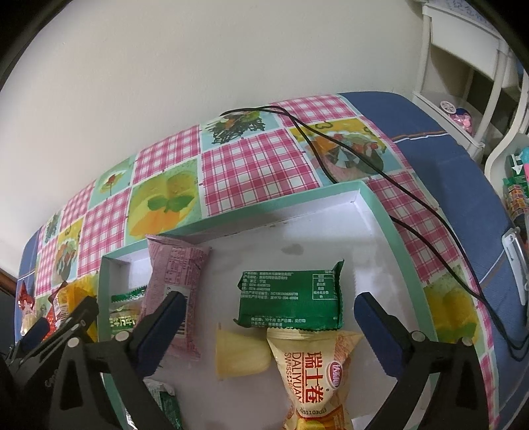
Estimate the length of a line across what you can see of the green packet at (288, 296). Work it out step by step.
Real size: about 4.0 cm
Edge pixels: (288, 328), (289, 270)
Apparent size = sqrt((289 - 288)^2 + (328 - 270)^2) = 58 px
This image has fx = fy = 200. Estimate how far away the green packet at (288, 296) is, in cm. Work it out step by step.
Depth = focal length * real size / apparent size = 200 * 4.0 / 58 = 13.8 cm
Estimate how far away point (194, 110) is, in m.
0.28
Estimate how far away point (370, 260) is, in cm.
16.0
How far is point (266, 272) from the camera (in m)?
0.14
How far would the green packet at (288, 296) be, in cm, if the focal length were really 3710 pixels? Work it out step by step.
Depth = focal length * real size / apparent size = 3710 * 4.0 / 58 = 255.9 cm
